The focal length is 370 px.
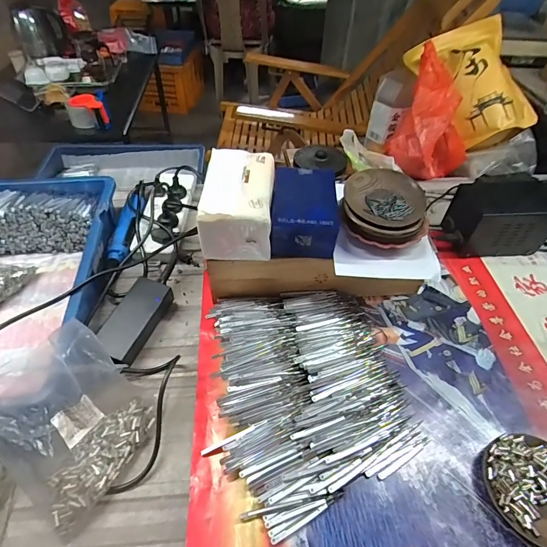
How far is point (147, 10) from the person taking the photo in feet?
7.39

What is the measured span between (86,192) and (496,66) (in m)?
0.86

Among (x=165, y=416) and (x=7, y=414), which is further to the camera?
(x=165, y=416)

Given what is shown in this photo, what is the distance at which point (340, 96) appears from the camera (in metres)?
1.58

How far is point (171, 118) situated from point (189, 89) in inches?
7.68

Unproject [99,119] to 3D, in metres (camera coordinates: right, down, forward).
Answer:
(-0.531, -0.470, 1.136)

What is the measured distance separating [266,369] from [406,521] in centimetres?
22.2

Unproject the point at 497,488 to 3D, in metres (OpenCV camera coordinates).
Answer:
(0.249, 0.239, 0.415)

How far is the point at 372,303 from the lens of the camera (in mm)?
605

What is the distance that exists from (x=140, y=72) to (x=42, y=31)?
1.148 ft

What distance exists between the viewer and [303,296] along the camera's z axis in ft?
1.90

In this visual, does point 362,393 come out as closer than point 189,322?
Yes

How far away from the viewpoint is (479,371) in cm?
52.7

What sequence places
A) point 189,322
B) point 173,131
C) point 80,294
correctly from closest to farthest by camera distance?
point 80,294
point 189,322
point 173,131

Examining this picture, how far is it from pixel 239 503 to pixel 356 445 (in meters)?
0.15

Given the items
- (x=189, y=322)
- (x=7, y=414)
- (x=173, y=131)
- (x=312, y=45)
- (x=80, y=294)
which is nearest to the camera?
(x=7, y=414)

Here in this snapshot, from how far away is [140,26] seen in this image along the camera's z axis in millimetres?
2343

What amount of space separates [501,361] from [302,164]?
677 mm

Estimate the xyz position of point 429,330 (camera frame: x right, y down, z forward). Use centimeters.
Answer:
(23.9, 8.7, 57.0)

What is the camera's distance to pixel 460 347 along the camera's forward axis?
21.79 inches

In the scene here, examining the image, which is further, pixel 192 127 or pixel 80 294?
pixel 192 127

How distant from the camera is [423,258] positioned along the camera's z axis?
0.54 meters

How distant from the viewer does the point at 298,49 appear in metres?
1.95
